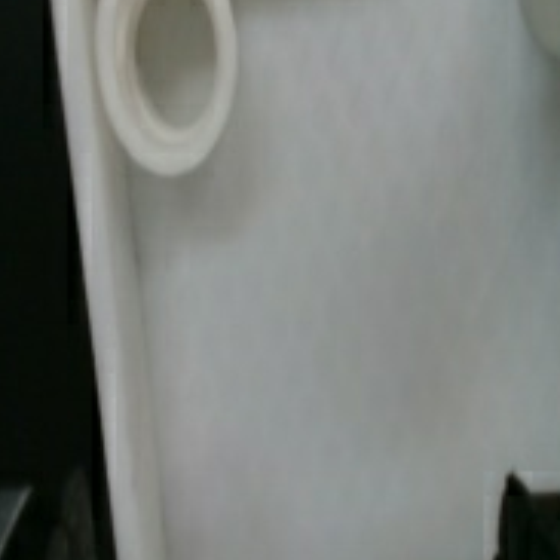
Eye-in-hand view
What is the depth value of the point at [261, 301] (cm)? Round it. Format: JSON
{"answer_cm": 15}
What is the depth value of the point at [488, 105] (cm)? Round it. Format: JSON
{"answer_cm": 15}
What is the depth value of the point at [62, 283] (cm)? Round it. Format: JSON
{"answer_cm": 15}
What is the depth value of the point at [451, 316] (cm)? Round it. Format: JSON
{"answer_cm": 15}
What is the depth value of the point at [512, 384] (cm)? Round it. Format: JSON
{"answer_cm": 16}
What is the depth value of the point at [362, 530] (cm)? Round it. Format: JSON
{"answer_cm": 16}
